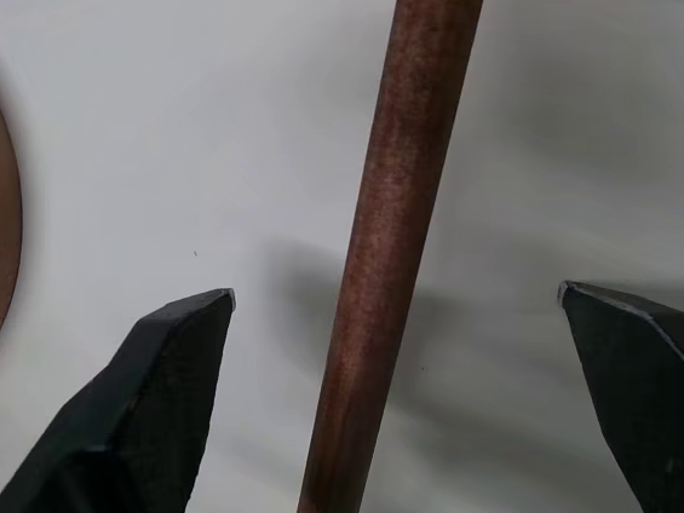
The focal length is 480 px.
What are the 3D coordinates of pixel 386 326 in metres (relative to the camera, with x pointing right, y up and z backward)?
(0.008, -0.012, -0.082)

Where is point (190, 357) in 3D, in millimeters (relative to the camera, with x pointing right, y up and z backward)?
(-24, -16, -78)

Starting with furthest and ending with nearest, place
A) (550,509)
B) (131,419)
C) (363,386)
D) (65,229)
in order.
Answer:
1. (65,229)
2. (550,509)
3. (363,386)
4. (131,419)

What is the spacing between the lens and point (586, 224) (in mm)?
104

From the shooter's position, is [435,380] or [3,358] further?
[3,358]

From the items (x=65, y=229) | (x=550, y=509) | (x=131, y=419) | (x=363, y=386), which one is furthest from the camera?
(x=65, y=229)

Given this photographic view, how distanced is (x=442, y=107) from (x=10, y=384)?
0.541 feet

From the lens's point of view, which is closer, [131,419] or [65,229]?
[131,419]

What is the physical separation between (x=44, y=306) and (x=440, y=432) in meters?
0.13

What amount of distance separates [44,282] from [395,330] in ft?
0.41

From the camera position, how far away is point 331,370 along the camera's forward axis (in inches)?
3.41

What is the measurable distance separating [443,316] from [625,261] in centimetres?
4.2

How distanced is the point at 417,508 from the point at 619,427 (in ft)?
0.20

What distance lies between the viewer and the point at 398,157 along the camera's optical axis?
74 mm

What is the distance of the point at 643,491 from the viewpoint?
0.236ft

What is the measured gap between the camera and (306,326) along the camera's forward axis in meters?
0.12

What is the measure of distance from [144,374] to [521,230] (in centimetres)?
8.2

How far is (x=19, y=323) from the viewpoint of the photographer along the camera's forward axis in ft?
0.51

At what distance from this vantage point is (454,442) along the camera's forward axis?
0.385ft

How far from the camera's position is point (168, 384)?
69 mm

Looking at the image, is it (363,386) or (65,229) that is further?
(65,229)

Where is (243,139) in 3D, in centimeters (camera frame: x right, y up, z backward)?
(-2.6, 3.1, -13.0)

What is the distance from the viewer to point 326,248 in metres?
0.12
